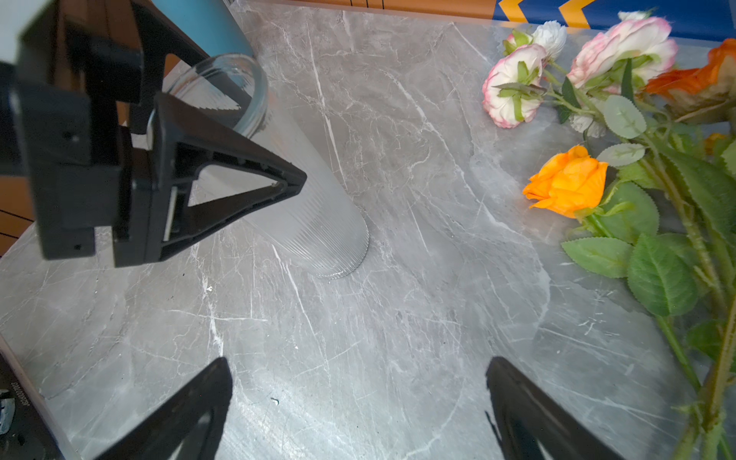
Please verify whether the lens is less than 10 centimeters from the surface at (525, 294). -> no
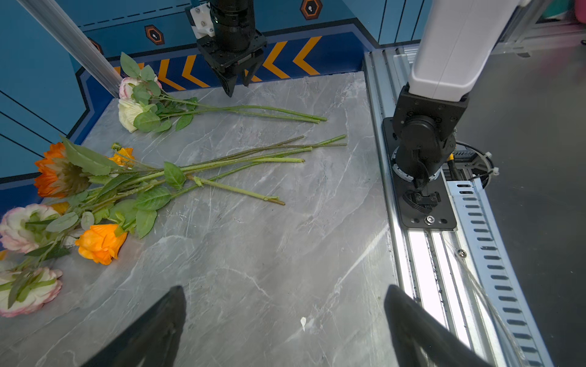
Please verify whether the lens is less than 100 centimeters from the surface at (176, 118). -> yes
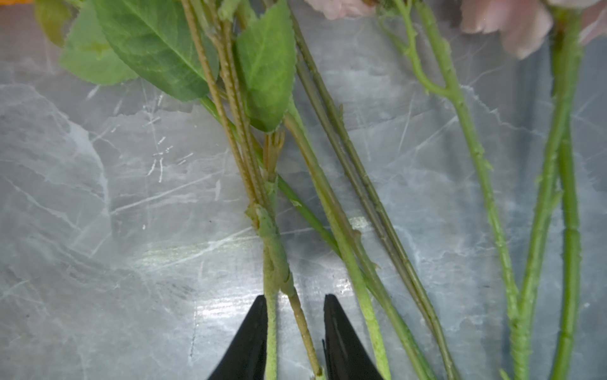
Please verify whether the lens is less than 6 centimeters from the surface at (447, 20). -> no
